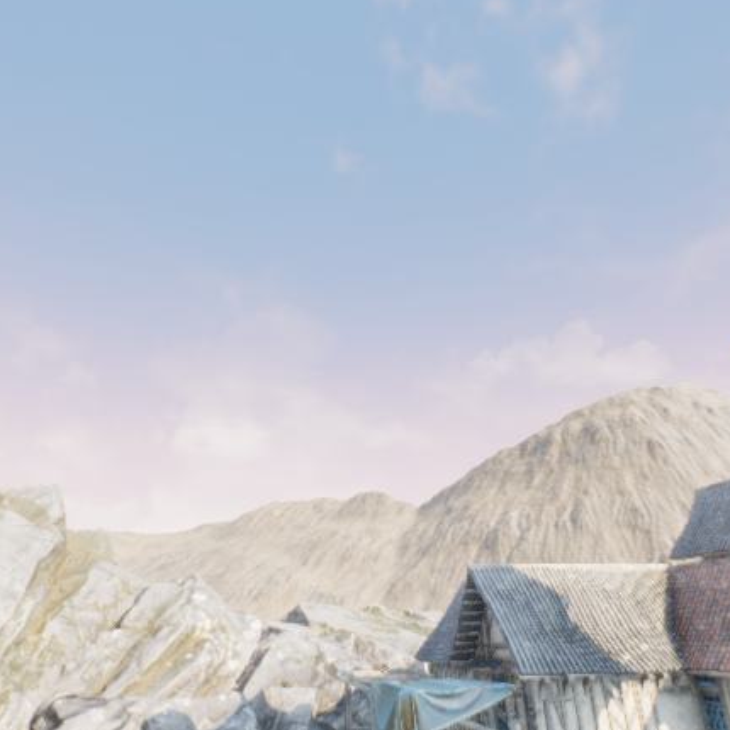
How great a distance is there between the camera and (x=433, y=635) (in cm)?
2358

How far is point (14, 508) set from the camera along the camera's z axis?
2995 centimetres

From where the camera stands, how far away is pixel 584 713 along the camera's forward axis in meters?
15.0

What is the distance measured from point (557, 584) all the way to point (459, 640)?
3.88 metres

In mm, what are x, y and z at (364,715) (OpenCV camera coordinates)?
(-42, 15832, 24585)

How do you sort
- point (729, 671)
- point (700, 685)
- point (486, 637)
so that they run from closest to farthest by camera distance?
point (729, 671) → point (700, 685) → point (486, 637)

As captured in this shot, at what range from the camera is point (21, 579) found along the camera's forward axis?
26.0m

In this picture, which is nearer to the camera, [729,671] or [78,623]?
[729,671]

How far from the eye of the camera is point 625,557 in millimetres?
71204

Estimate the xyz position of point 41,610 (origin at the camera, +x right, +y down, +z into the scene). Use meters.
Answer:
(-15.56, 11.82, 26.19)

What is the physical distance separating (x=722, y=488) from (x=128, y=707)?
26639mm

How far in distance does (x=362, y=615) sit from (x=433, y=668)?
19423mm

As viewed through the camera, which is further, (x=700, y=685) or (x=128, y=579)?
(x=128, y=579)

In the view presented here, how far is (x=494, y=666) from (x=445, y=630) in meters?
6.42

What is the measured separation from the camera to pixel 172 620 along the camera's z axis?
26613mm

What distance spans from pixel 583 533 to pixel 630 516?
23.1 feet

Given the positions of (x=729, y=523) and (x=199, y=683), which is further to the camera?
(x=199, y=683)

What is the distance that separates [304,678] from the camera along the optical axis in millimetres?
27318

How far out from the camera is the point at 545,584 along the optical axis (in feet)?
58.9

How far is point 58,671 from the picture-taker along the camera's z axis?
24.4 meters

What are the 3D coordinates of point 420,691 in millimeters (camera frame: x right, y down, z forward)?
(1476, 8769, 14602)

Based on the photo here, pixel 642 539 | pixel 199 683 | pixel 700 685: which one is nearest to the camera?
pixel 700 685

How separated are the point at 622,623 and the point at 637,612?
910 mm
